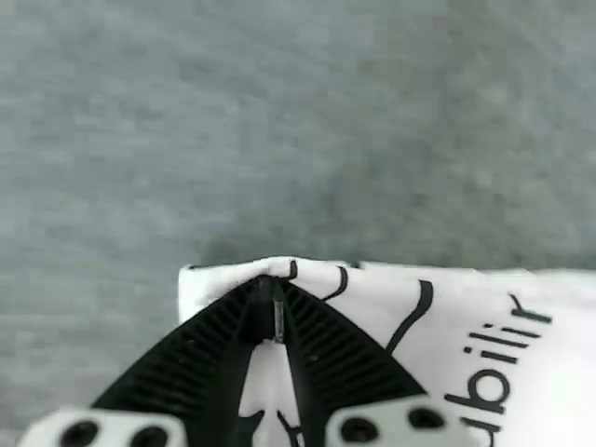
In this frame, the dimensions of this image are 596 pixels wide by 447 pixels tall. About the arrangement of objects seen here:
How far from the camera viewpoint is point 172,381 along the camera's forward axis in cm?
8.6

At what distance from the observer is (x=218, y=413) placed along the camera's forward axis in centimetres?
8.9

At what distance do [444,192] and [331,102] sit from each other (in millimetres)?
50

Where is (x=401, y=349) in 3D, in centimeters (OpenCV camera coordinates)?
(4.2, 4.8, 15.7)

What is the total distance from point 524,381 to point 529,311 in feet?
0.095

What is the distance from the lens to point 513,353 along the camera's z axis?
0.163m

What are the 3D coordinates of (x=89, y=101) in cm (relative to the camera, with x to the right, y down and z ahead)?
(-5.9, -3.5, 12.8)

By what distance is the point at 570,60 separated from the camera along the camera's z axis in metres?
0.148

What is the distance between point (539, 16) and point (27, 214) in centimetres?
17.9

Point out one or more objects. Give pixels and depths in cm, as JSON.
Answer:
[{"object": "white shirt", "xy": [447, 336], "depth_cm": 15.8}]

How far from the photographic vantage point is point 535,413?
0.169 metres

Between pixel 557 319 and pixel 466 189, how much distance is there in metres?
0.066

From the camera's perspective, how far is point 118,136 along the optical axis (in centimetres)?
13.0

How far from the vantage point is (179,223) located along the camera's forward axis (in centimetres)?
13.5

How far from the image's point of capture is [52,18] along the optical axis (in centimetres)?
12.5
